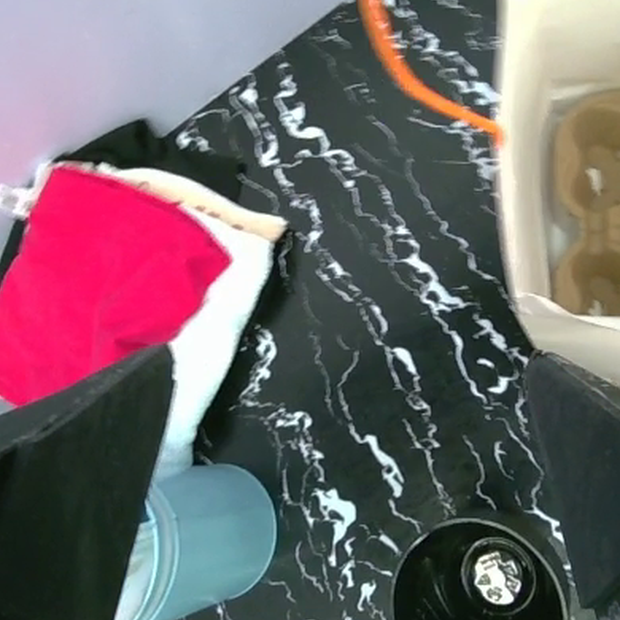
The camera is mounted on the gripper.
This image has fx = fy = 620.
Prompt: If this photo were flipped top-to-bottom, on which side of centre would the pale blue cup @ (x=205, y=534) be: right or left?
Response: left

Prompt: If I rotate the picture 270 degrees clockwise, is the gripper above or below the open cup @ (x=484, y=589)?
Response: below

Prompt: For someone standing in front of the camera and facing it, is the pale blue cup @ (x=205, y=534) to their right or left?
Response: right

Prompt: Which side of centre, left or right, is the only one the open cup @ (x=484, y=589) is absent from?
Response: left

